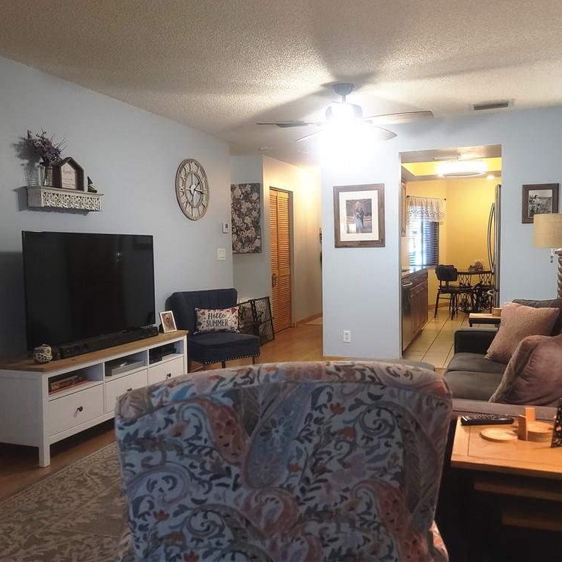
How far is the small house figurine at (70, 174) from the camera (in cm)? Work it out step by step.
Edges: (69, 156), (69, 190)
True size parallel to the image plane: about 23.3 cm
Apparent size = 190 - 156 = 34 px
Focal length: about 550 px
Distance = focal length * true size / apparent size = 550 * 23.3 / 34 = 376.9 cm
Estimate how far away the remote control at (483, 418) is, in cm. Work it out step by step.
Edges: (459, 419), (514, 419)
True size parallel to the image plane: about 18.6 cm
Apparent size = 514 - 459 = 55 px
Distance = focal length * true size / apparent size = 550 * 18.6 / 55 = 186.0 cm
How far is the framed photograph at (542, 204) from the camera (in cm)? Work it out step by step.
Edges: (531, 184), (531, 223)
True size parallel to the image plane: about 36.2 cm
Apparent size = 223 - 184 = 39 px
Distance = focal length * true size / apparent size = 550 * 36.2 / 39 = 510.5 cm
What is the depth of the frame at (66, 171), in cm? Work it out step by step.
Edges: (68, 156), (68, 189)
True size parallel to the image plane: about 23.2 cm
Apparent size = 189 - 156 = 33 px
Distance = focal length * true size / apparent size = 550 * 23.2 / 33 = 386.7 cm
